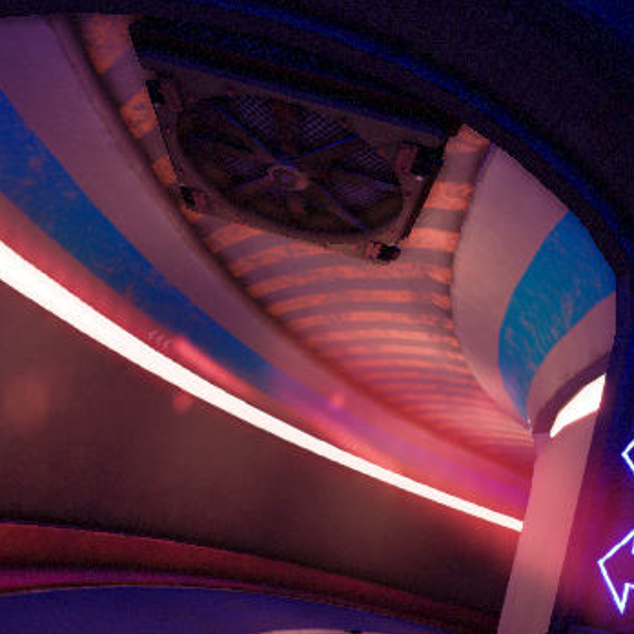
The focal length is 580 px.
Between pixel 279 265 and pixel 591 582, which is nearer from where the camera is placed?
pixel 591 582

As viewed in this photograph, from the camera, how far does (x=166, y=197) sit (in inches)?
651

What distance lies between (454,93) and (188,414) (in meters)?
19.0

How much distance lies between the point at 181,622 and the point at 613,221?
1563 centimetres

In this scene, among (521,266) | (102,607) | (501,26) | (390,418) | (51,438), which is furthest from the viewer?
(390,418)

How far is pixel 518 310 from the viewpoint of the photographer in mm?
14021

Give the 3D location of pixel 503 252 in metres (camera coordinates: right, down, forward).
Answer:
(3.77, -1.21, 12.63)

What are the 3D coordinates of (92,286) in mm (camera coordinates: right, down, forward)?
(-7107, -849, 18094)

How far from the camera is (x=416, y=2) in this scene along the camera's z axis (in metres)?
8.85

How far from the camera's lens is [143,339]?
2131 centimetres

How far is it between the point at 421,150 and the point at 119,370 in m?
14.1

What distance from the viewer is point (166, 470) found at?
24024 mm

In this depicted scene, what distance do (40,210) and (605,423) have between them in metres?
13.6

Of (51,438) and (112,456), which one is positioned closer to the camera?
(51,438)

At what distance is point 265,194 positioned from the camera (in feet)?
49.9

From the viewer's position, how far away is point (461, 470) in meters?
39.4

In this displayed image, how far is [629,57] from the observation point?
7254 mm

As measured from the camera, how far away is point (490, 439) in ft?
118

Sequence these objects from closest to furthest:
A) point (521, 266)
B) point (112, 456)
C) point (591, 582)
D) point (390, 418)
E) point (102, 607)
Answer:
point (591, 582) → point (521, 266) → point (102, 607) → point (112, 456) → point (390, 418)

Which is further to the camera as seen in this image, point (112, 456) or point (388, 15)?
point (112, 456)

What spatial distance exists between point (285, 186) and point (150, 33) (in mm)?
3876

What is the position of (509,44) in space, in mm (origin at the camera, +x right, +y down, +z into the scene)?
(2492, -3506, 8584)

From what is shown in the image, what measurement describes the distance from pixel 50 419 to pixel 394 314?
1234cm
